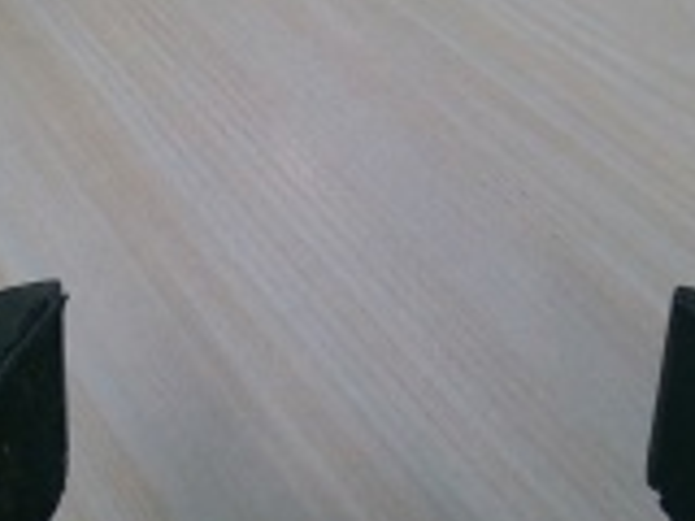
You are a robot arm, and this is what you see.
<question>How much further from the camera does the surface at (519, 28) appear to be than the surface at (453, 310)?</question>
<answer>Roughly 3.3 cm</answer>
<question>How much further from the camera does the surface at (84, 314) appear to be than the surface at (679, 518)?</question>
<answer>Roughly 5.9 cm</answer>
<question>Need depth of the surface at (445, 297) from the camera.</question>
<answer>Roughly 15.8 cm</answer>
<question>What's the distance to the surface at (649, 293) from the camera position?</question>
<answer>Roughly 15.9 cm</answer>
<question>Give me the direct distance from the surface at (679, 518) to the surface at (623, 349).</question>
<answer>Roughly 5.8 cm</answer>
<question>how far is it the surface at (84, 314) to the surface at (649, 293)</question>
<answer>Roughly 9.3 cm</answer>
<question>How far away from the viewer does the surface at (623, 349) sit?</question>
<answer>Roughly 15.3 cm</answer>
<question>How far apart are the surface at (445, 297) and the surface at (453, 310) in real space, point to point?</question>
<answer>Roughly 0.3 cm</answer>
